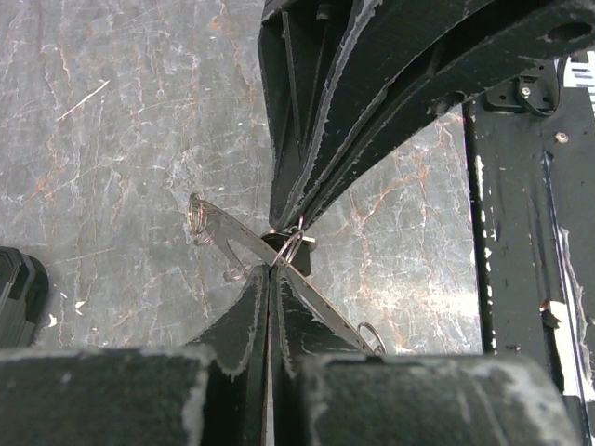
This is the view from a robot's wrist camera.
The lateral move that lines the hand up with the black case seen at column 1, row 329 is 19.3 centimeters to the left.
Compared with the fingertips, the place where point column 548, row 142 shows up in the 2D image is higher.
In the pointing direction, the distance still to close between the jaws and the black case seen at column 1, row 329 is 4.4 centimeters.
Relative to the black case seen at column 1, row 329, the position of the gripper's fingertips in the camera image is higher.
